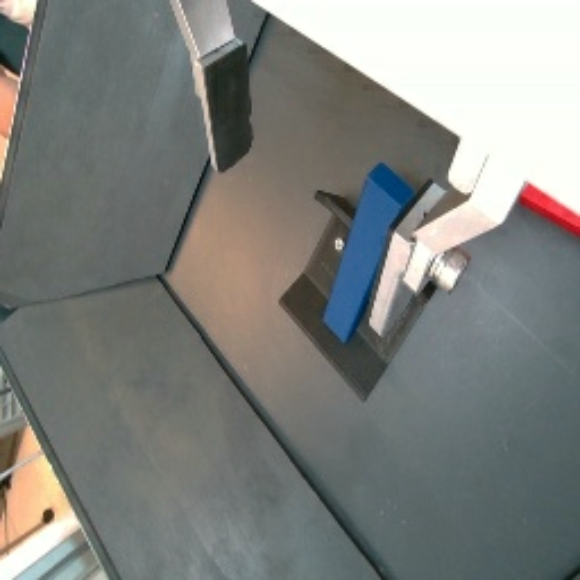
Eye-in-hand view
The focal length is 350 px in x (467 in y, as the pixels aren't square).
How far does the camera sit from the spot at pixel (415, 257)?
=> 0.108 m or so.
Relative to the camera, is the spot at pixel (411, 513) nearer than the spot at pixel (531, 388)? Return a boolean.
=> false
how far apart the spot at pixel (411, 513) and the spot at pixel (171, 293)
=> approx 0.375 m
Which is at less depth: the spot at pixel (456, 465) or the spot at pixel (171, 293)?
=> The spot at pixel (456, 465), it seems.
